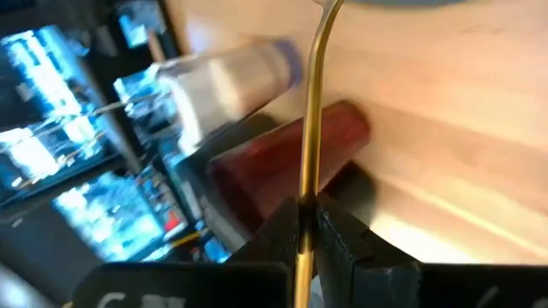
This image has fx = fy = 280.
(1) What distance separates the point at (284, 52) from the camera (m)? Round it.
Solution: 0.31 m
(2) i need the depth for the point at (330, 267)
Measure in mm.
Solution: 76 mm
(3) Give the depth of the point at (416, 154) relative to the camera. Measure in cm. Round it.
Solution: 28 cm
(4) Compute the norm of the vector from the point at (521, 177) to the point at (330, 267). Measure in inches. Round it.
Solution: 9 in
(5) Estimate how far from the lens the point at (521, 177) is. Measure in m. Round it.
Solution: 0.21 m
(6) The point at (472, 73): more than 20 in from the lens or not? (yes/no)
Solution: no
